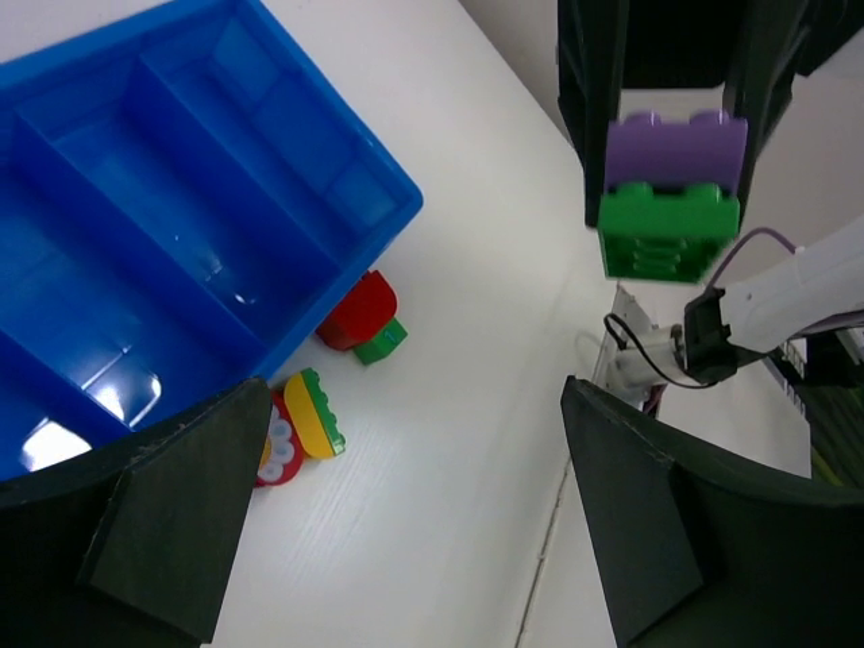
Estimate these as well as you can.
1. From the camera's view, to sweep the green lego seen at <655, 236> away from the gripper, do you sweep to the left?
No.
2. Could the gripper sweep through the whole right half of the photo and hit the blue tray seen at <199, 199>?
No.
